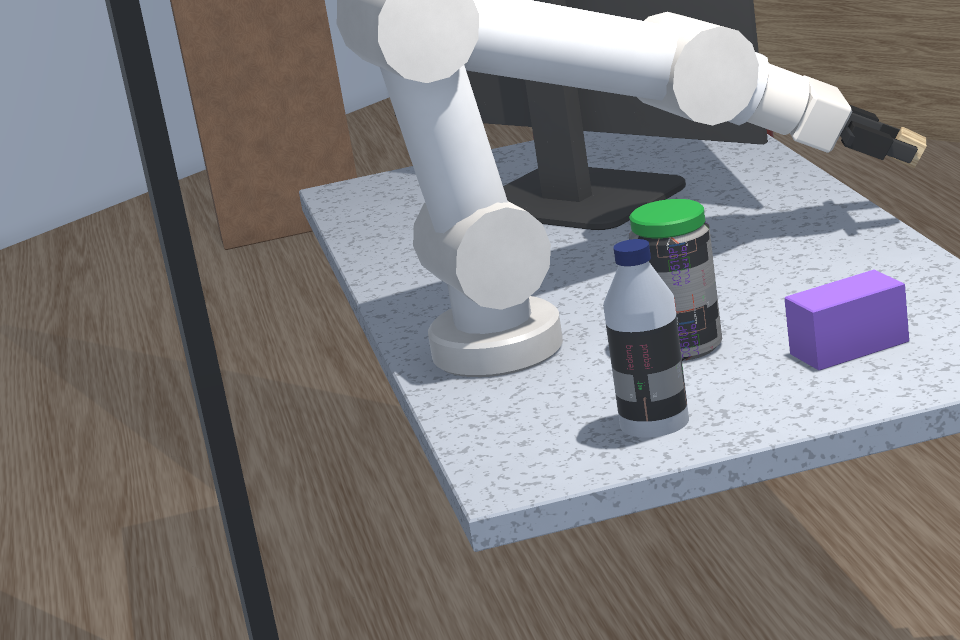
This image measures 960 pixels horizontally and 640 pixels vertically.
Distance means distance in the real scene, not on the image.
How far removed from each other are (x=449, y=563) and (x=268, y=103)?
6.303 ft

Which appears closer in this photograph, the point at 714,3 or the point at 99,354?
the point at 714,3

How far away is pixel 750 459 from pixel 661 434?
0.288ft

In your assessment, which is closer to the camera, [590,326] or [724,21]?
[590,326]

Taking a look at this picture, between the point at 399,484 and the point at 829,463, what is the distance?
74.07 inches

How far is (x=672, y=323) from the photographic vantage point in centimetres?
162.2

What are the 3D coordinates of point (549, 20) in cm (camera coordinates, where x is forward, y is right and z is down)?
(179.6, 6.5, -27.9)

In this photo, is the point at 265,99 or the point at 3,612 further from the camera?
the point at 265,99

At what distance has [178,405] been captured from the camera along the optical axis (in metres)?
3.94

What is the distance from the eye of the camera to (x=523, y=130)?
5450 mm

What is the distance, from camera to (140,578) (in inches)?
127.82

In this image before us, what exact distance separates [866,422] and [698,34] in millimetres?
465

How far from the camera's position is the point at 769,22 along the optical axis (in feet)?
16.50

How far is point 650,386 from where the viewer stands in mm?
1627

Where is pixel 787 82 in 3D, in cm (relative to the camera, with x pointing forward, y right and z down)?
(194.2, 31.0, -23.9)

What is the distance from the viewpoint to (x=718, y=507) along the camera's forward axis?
124.67 inches

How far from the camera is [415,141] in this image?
1.76 metres
